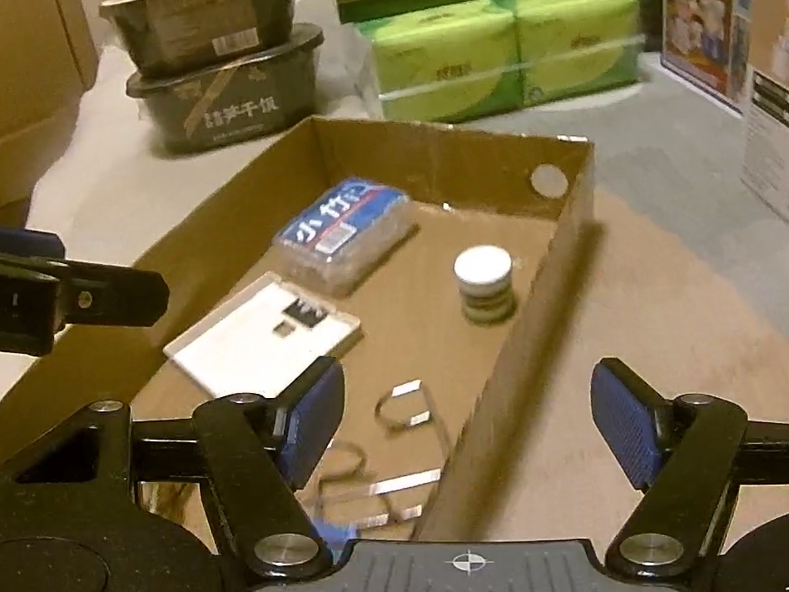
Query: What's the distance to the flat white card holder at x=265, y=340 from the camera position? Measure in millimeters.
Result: 343
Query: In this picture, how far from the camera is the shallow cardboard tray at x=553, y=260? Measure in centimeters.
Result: 31.1
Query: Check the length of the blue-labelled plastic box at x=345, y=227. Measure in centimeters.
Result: 8.5
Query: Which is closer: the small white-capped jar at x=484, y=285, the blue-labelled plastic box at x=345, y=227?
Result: small white-capped jar
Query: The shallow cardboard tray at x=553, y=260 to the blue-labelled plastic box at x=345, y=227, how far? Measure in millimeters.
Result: 139
